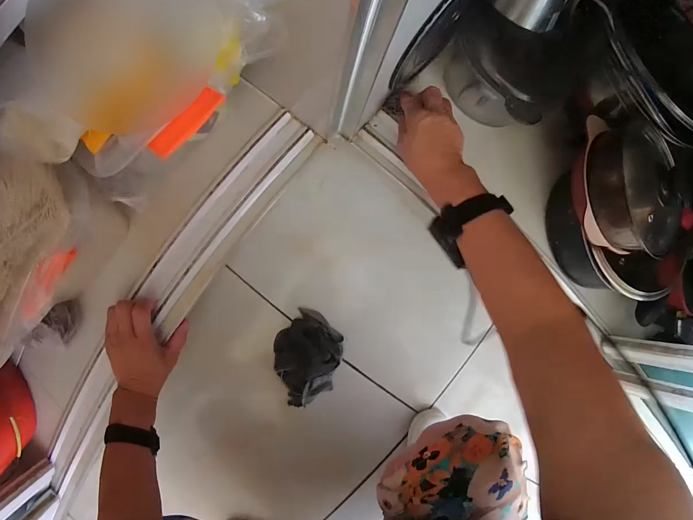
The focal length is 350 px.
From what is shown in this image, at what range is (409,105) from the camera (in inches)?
15.83

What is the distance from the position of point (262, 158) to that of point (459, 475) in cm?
40.5

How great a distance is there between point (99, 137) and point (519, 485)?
19.02 inches

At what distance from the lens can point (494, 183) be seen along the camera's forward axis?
46.4 cm

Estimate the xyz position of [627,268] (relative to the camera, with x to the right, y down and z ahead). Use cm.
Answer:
(39.9, 1.6, 38.2)

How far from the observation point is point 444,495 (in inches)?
9.14

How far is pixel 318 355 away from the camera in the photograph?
0.54m

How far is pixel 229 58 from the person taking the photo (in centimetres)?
21.2

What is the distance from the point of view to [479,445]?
0.25m

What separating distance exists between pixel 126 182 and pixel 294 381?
39.3 cm

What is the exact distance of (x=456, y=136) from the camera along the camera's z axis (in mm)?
384

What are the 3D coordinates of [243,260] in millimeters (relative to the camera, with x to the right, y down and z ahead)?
(-198, 1, 654)

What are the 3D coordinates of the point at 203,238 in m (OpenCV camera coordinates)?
(-0.176, -0.026, 0.404)

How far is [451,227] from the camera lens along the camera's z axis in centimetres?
35.8

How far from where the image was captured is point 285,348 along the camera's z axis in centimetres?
54.1
